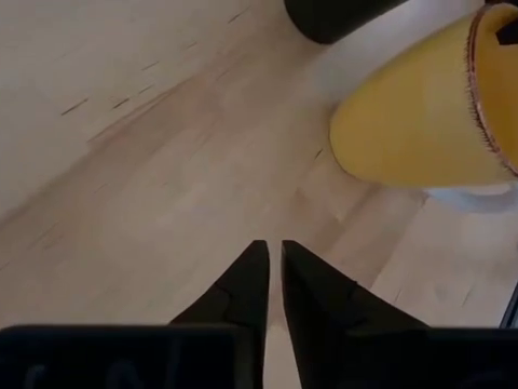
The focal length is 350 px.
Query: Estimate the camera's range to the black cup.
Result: Its depth is about 8.8 inches.
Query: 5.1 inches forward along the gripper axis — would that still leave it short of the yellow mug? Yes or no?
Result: no
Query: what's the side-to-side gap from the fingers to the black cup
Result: Estimate: 1.6 inches to the right.
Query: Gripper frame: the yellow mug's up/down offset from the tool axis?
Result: 1.3 inches up in the wrist view.
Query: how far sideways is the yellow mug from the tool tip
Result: Around 3.3 inches to the right.
